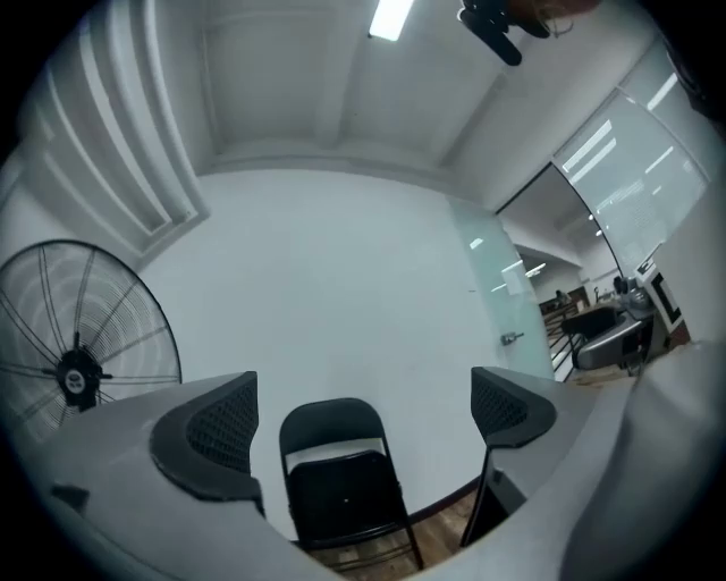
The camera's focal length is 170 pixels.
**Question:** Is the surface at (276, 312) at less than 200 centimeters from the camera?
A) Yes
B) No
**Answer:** A)

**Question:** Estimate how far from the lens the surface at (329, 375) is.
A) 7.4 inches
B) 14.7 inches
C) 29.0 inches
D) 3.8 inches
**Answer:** C)

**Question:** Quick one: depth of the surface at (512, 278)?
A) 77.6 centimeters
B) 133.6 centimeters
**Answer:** B)

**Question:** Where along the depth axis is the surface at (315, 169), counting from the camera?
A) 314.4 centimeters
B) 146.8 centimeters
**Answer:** B)

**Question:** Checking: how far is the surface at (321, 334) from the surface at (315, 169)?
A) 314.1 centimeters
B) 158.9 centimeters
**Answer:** B)

